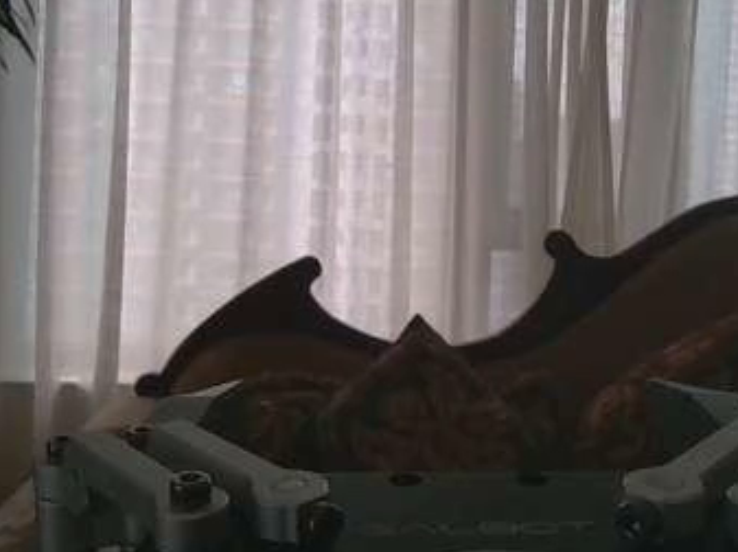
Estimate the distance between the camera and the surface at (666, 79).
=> 8.1 ft
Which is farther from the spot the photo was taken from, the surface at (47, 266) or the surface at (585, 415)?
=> the surface at (47, 266)
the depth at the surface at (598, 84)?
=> 7.9 ft
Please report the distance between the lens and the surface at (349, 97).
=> 7.8 ft
